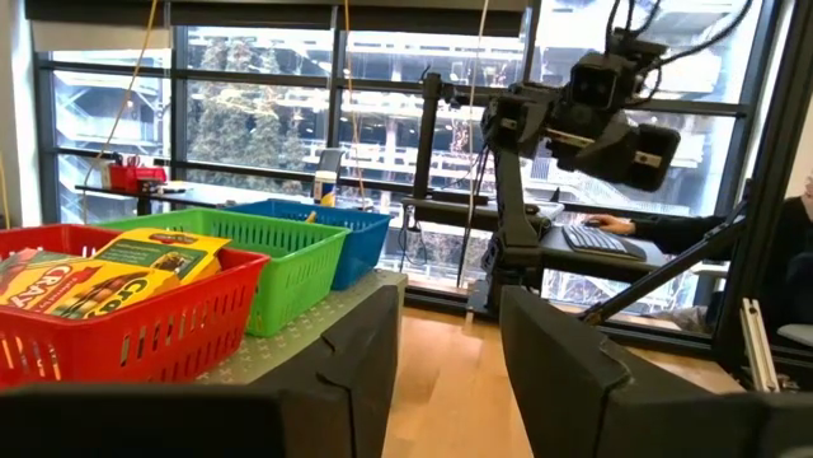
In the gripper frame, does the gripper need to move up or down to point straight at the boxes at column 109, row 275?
In the gripper frame, pointing straight at the boxes at column 109, row 275 requires the gripper to move down.

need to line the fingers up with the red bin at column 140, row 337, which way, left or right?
To center on the red bin at column 140, row 337, the arm must translate left.

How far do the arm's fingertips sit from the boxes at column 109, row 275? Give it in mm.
The straight-line distance between the gripper tips and the boxes at column 109, row 275 is 182mm.

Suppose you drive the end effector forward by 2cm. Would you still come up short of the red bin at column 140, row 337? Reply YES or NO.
YES

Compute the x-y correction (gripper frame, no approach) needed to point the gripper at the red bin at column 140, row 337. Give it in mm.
To line the gripper up with the red bin at column 140, row 337 in its own frame, it should move 118mm to the left and 39mm down.

